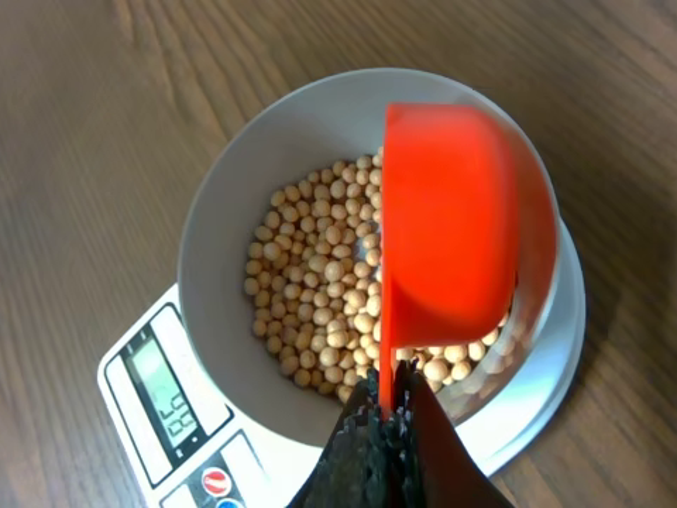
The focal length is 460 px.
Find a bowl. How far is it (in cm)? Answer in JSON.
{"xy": [320, 127], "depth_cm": 16.7}
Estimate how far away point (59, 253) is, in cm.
28.3
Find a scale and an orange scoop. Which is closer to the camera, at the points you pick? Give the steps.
Scale: at (210, 460), depth: about 19.8 cm
Orange scoop: at (449, 175), depth: about 9.6 cm
Comparison: 9.6 < 19.8
Closer: orange scoop
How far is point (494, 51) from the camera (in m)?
0.238
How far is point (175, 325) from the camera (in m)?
0.219
